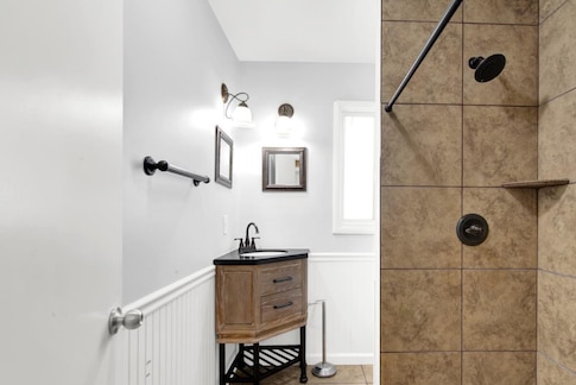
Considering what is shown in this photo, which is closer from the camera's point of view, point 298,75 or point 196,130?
point 196,130

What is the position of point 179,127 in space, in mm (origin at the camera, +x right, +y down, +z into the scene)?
(-495, -298, 1629)

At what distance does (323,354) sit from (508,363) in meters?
1.33

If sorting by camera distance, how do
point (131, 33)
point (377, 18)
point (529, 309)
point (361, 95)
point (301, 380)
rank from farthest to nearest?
1. point (361, 95)
2. point (301, 380)
3. point (377, 18)
4. point (529, 309)
5. point (131, 33)

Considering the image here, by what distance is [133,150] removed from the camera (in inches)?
48.3

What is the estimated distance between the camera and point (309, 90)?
2.76m

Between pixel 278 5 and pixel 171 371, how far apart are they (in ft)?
6.76

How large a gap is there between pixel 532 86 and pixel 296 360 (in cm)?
226

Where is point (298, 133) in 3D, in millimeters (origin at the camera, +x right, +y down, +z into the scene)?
(105, -481, 2759)

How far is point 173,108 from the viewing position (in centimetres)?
157

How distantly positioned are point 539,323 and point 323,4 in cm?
213

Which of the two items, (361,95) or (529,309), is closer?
(529,309)

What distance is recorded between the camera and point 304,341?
93.0 inches

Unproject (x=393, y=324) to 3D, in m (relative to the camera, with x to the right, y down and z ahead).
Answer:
(0.54, 0.67, 1.57)

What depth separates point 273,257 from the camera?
2.11 meters

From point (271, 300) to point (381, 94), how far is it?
54.6 inches

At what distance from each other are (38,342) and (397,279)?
1422 millimetres

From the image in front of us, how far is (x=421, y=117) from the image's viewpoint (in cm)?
163

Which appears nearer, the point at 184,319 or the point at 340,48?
the point at 184,319

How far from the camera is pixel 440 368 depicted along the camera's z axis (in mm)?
1525

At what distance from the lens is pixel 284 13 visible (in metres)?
2.15

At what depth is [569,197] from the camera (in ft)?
4.32

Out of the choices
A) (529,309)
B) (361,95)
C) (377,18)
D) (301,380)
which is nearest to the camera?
(529,309)
